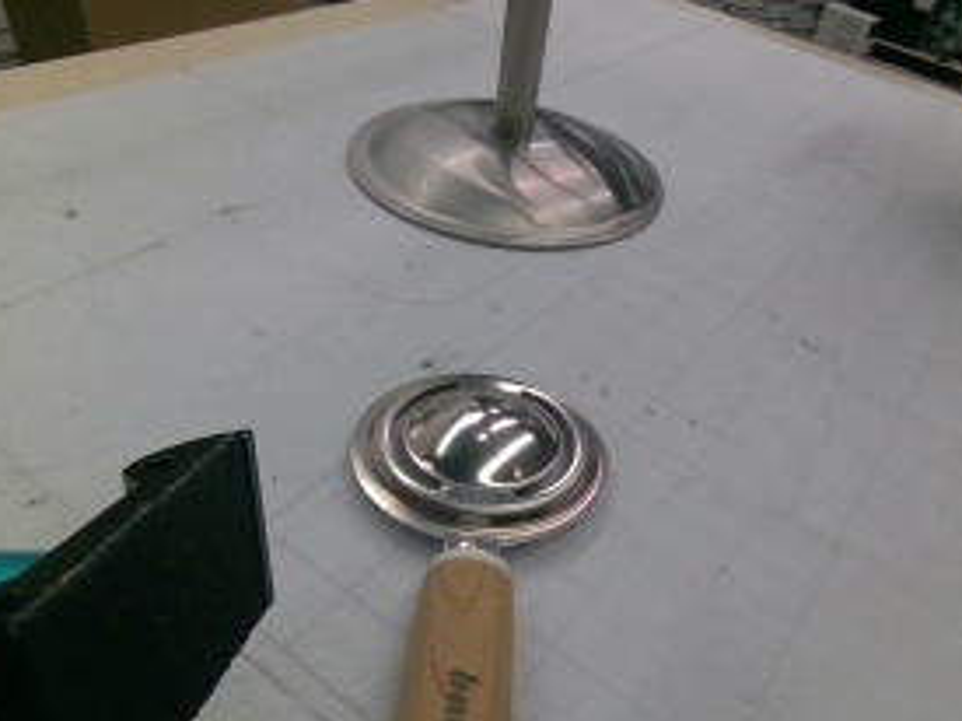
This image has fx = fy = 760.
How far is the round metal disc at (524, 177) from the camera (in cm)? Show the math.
Actual size ≈ 14.3 cm
Edges: (350, 156), (659, 195)
Apparent size = √((659 - 350)² + (195 - 156)²) = 311 px
Distance from the camera = focal length · actual size / apparent size = 760 · 14.3 / 311 = 34.9 cm
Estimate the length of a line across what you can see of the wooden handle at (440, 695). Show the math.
Actual size ≈ 2.2 cm
Edges: (401, 693), (509, 699)
Apparent size = √((509 - 401)² + (699 - 693)²) = 108 px
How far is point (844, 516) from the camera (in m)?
0.232
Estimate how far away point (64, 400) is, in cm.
21.8
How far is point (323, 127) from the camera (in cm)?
36.7
